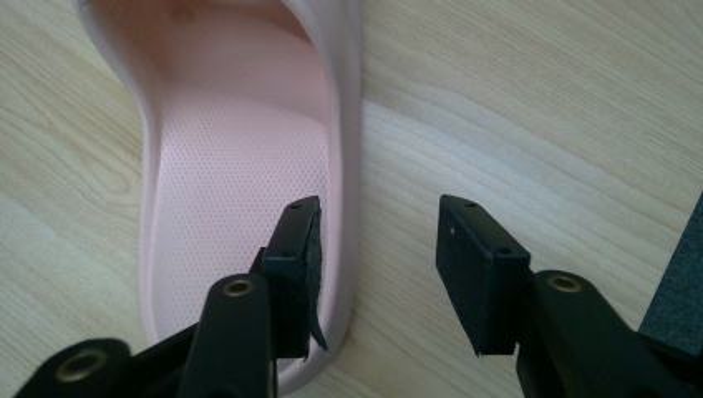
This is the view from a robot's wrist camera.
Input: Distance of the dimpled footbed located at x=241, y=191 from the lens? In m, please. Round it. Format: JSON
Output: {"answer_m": 0.14}
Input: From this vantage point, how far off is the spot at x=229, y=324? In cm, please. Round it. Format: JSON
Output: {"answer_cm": 6}
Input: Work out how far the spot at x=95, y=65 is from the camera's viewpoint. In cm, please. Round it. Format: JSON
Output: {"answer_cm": 19}
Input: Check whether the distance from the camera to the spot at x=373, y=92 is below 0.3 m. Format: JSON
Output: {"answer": true}
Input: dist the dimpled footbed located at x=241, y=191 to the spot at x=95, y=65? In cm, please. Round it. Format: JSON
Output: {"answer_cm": 12}
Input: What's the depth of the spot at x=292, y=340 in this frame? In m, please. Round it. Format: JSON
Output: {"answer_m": 0.08}
